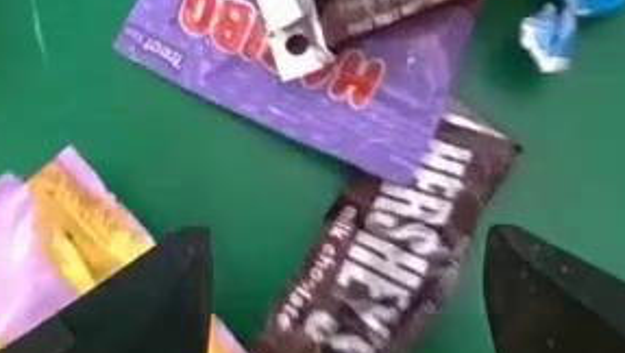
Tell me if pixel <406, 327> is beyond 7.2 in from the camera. no
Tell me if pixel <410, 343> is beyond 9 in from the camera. no
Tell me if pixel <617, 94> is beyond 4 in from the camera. yes
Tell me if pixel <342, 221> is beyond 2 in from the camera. yes
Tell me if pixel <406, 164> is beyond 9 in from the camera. no
